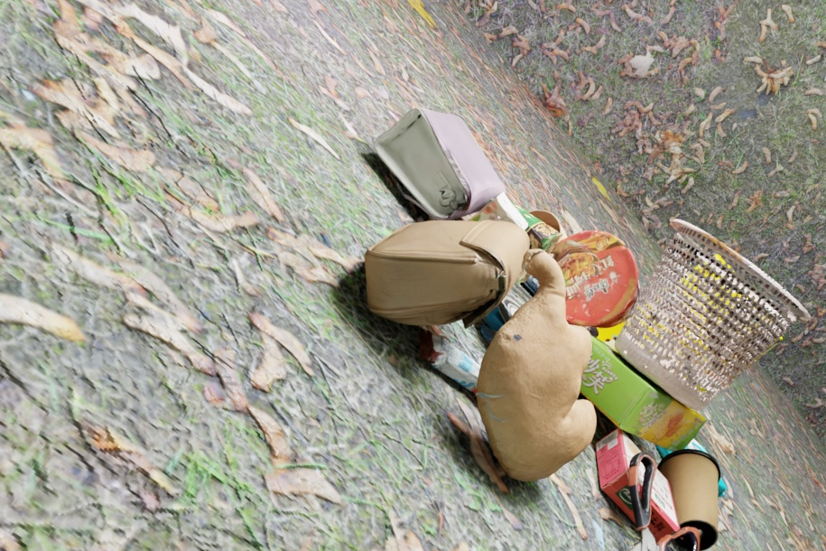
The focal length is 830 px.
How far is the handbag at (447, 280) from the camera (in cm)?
84.1
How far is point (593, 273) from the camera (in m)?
1.146
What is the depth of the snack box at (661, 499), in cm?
104.6
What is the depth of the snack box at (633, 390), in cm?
117.5
